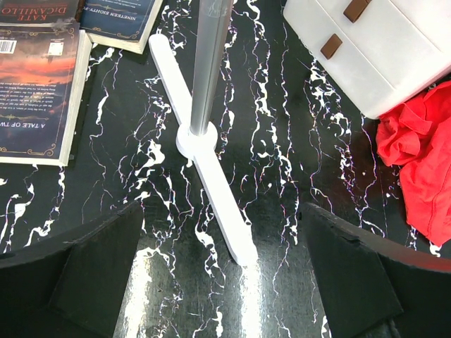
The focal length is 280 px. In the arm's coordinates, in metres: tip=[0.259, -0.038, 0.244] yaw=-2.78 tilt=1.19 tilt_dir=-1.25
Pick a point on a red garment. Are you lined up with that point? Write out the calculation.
Red garment: pixel (414, 132)
Going straight down, the gripper lands at: (204, 240)
Offset right in the picture: about 0.307 m
Offset up in the picture: about 0.162 m
Picture right, in the arm's axes = (cos(yaw), sin(yaw)) = (cos(-2.78), sin(-2.78)) = (-0.935, -0.354)
Picture up, in the arm's axes = (-sin(yaw), cos(yaw)) = (0.354, -0.935)
Move = offset right * picture right + offset up * picture up = 0.307 * (-0.935, -0.354) + 0.162 * (0.354, -0.935) = (-0.230, -0.260) m
Goal = tip + move = (0.259, -0.038) + (-0.230, -0.260) = (0.029, -0.298) m
Length of the move = sqrt((-0.230)^2 + (-0.260)^2) = 0.347 m
Lined up (within 0.02 m)? 0.347 >= 0.02, so no
